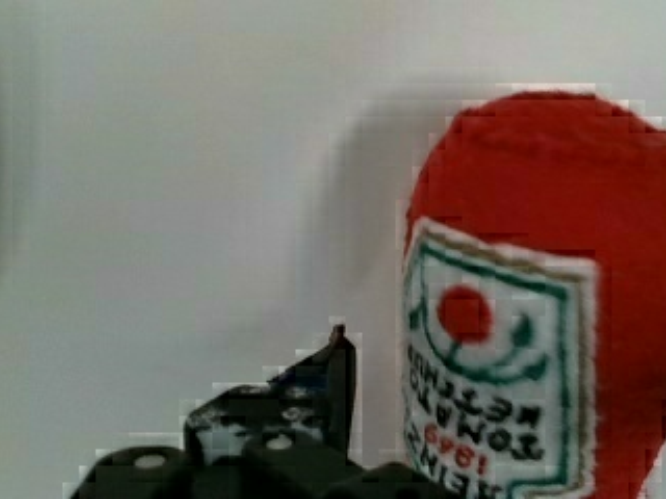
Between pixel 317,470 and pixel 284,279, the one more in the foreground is pixel 317,470.
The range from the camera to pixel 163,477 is 0.093 m.
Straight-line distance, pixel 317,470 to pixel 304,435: 0.011 m.
